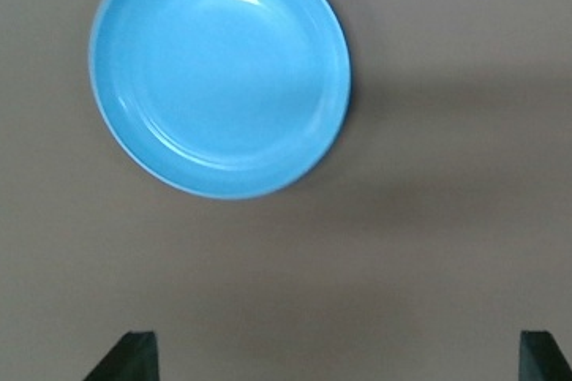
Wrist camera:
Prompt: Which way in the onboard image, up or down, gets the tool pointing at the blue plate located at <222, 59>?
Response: Up

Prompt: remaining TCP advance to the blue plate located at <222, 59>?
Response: 0.319m

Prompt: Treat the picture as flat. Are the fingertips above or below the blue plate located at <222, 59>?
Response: Below

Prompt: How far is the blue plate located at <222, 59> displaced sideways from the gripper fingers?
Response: Left by 0.112m

